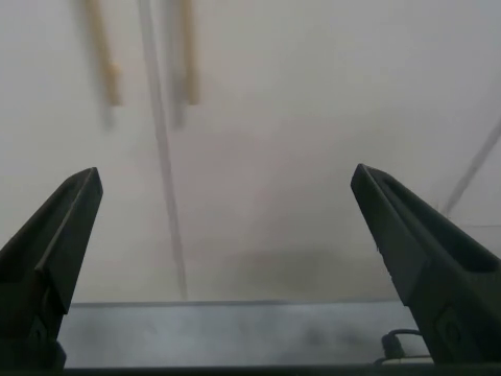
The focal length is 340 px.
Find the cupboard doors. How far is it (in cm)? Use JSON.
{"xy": [288, 156], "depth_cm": 43.9}
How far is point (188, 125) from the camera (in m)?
0.404
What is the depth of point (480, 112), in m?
0.397
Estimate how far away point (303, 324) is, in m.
0.791
